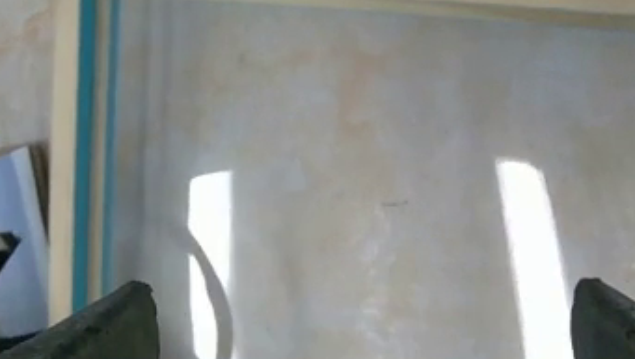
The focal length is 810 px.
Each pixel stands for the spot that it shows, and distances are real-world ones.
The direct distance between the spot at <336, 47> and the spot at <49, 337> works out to 24.6 cm.
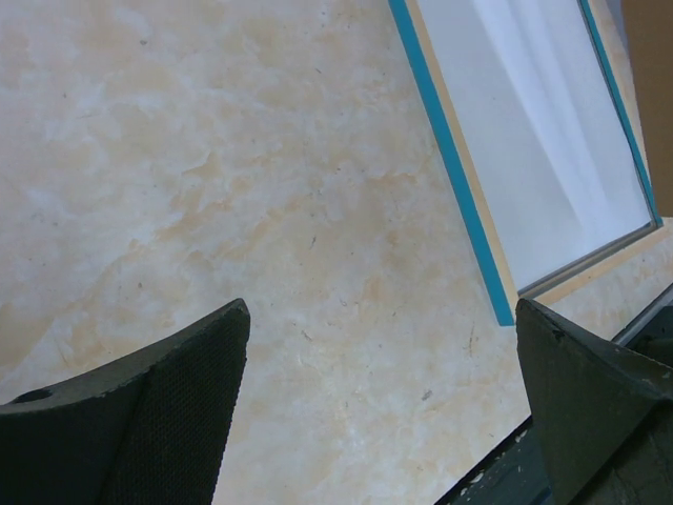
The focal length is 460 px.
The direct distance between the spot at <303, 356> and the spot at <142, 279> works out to 11.8 cm.
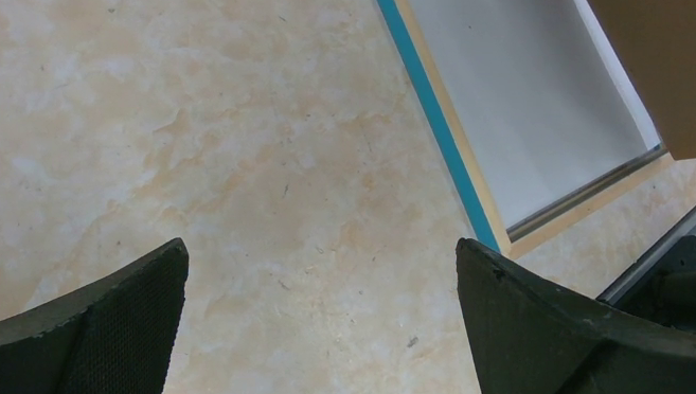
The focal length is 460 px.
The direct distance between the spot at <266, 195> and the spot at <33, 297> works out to 15.9 cm.
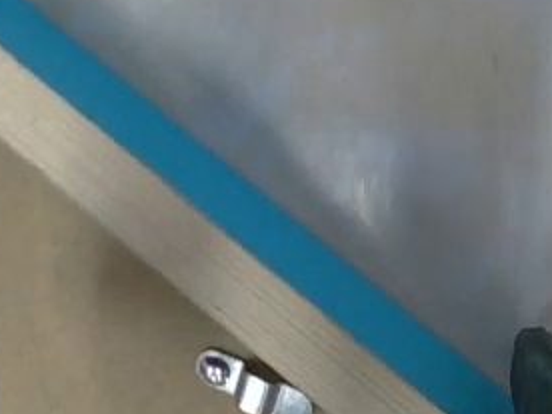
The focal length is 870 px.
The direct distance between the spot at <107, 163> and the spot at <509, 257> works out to 7.1 cm.
